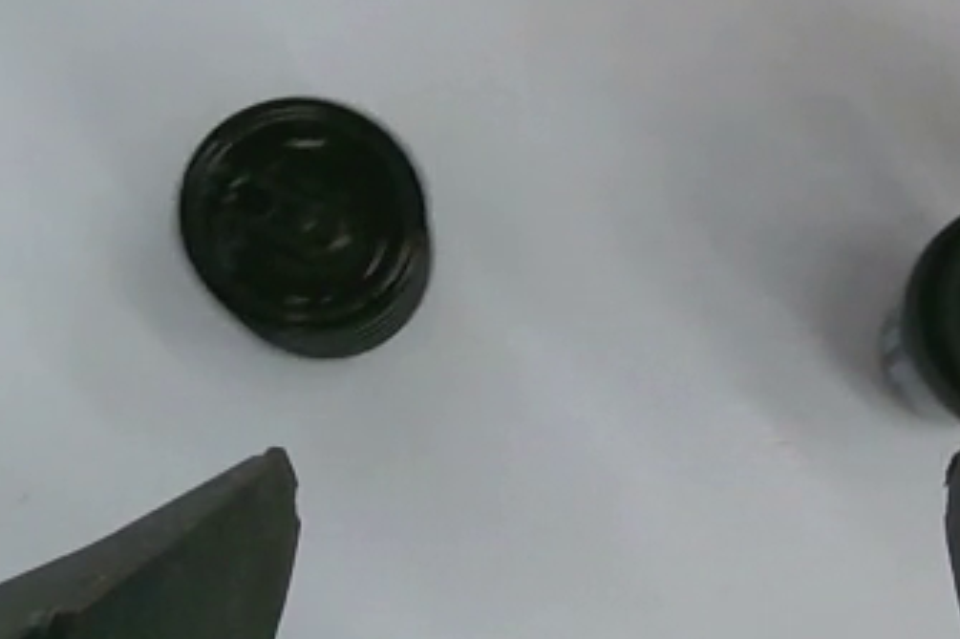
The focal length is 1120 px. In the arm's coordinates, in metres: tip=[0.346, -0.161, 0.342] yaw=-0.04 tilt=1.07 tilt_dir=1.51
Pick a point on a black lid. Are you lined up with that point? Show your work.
Black lid: pixel (305, 210)
Spot straight below the gripper: (594, 525)
Error right in the image ≈ -0.109 m
Error up in the image ≈ 0.114 m
Image right, in the arm's axes = (cos(yaw), sin(yaw)) = (cos(-0.04), sin(-0.04)) = (0.999, -0.040)
Image up, in the arm's axes = (-sin(yaw), cos(yaw)) = (0.040, 0.999)
Move = error right · image right + error up · image up = -0.109 · (0.999, -0.040) + 0.114 · (0.040, 0.999) = (-0.104, 0.118) m
Target = tip + move = (0.346, -0.161) + (-0.104, 0.118) = (0.242, -0.043) m
Distance to move = √((-0.104)² + 0.118²) = 0.157 m
Lined up (within 0.02 m)? 0.157 ≥ 0.02, so no
